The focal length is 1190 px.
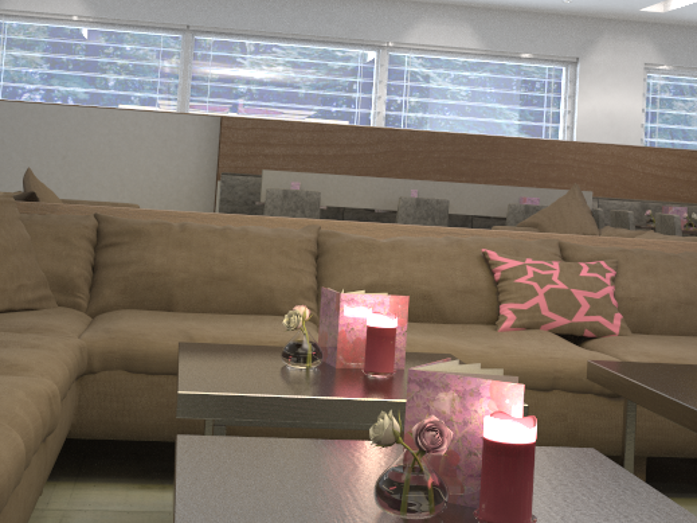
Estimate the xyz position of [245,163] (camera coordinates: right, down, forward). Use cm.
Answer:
(-34, -32, 392)

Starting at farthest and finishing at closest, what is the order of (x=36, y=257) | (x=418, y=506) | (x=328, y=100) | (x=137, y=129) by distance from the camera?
(x=328, y=100) → (x=137, y=129) → (x=36, y=257) → (x=418, y=506)

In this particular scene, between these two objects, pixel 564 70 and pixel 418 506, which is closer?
pixel 418 506

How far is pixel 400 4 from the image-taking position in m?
10.4

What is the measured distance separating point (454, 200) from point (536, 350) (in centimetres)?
87

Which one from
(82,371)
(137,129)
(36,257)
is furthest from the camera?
(137,129)

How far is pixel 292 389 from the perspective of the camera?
90.5 inches

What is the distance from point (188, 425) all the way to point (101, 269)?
2.31 ft

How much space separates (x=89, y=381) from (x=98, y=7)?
7.59 metres

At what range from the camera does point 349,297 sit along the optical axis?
2593 mm

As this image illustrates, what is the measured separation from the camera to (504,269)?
3.67 m

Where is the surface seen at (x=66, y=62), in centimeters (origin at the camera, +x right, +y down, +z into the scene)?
(-245, -172, 1023)

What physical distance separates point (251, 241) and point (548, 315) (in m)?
0.93

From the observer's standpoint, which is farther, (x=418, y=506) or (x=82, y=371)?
(x=82, y=371)

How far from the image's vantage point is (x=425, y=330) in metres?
3.55

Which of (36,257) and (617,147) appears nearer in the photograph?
(36,257)

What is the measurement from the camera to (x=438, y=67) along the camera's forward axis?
1069 cm

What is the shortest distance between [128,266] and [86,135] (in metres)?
0.54

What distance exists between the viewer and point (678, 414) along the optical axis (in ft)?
8.02

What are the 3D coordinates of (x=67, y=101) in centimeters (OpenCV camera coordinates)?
(-244, -138, 1027)

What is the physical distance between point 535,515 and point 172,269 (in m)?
2.20

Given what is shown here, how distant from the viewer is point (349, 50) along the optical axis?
10.6 m

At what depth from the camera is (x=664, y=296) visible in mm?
3775
